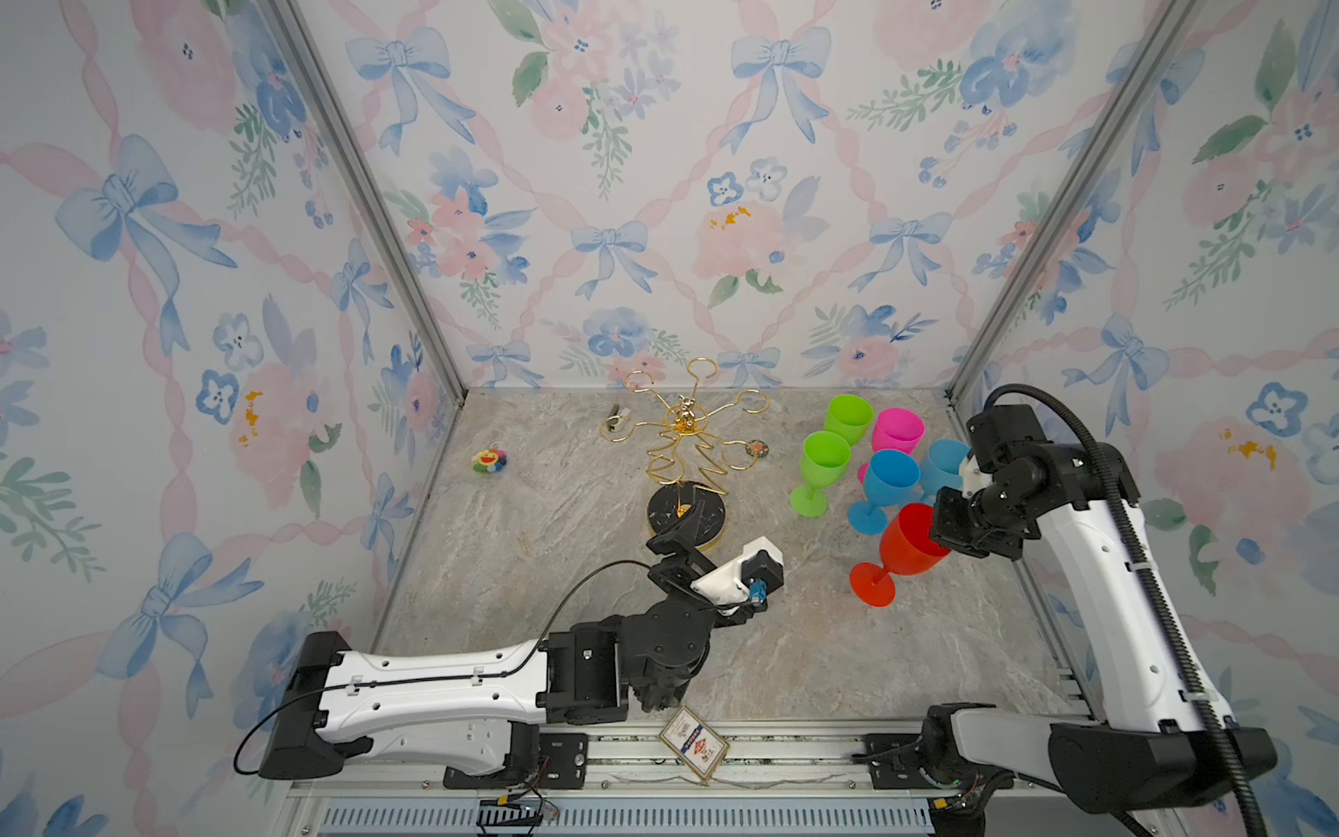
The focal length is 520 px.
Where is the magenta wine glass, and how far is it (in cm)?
(895, 427), 100.2 cm
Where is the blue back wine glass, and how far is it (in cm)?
(893, 479), 88.6 cm
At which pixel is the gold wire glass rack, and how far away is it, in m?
(696, 469), 0.869 m
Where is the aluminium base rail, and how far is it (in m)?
(816, 765), 0.769 m
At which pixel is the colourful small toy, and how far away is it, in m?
(492, 460), 1.086 m
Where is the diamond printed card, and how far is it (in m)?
(694, 741), 0.760 m
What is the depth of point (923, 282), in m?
1.051
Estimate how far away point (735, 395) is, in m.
1.227
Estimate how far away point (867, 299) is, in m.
1.081
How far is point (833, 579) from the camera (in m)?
0.944
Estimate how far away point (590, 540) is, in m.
0.989
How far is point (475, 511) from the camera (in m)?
1.031
